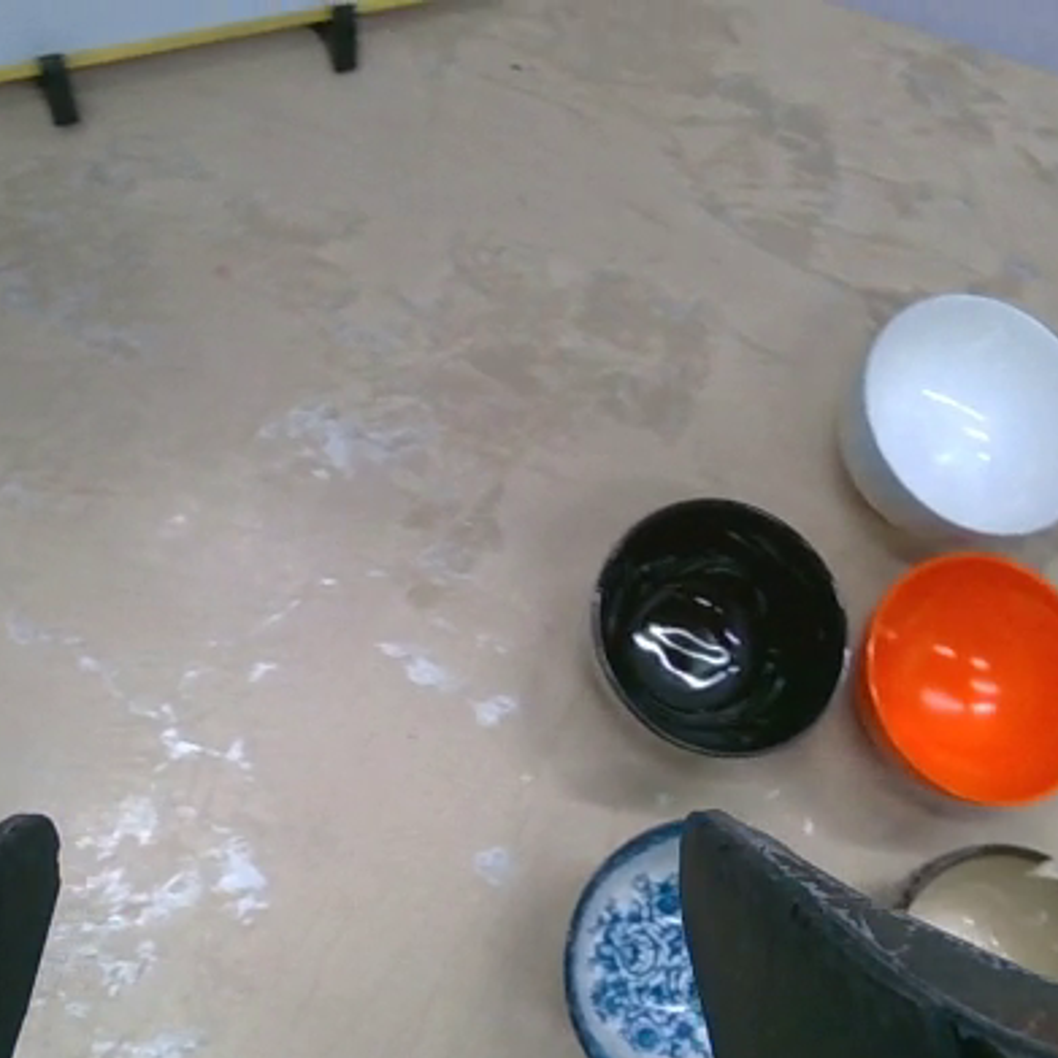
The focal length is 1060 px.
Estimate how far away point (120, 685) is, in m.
0.462
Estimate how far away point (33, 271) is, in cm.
50.0
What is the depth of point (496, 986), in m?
0.453
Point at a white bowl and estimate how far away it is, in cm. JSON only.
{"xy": [972, 420], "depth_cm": 51.0}
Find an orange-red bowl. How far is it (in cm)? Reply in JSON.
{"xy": [980, 688], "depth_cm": 48.5}
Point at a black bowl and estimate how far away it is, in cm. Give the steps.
Location: (721, 637)
Edge pixels: (719, 501), (719, 756)
Size in the image = 756 - 501 = 255 px
Real size: about 10.9 cm
Distance = focal length * real size / size in the image = 1060 * 10.9 / 255 = 45.3 cm
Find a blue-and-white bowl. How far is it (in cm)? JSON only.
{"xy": [637, 1016], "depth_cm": 44.6}
